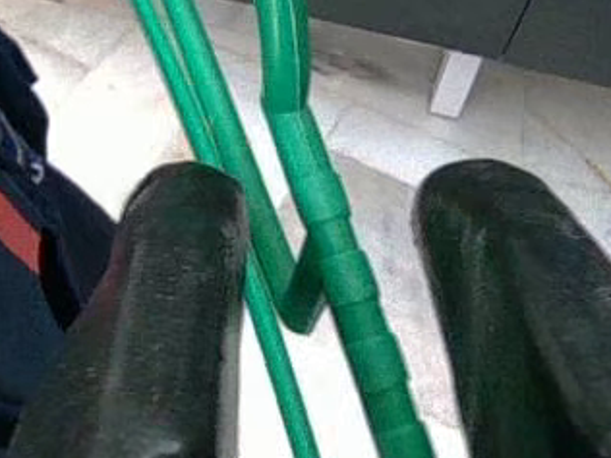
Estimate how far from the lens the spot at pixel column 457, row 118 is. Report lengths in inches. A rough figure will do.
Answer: 39 in
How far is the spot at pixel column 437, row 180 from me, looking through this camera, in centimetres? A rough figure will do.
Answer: 9 cm
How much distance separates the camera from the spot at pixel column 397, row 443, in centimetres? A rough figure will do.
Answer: 9 cm
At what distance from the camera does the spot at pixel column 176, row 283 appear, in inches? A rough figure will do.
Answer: 3 in
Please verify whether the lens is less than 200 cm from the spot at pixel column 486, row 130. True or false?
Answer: True
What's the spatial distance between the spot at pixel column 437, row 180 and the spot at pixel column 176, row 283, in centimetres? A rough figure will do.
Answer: 4 cm
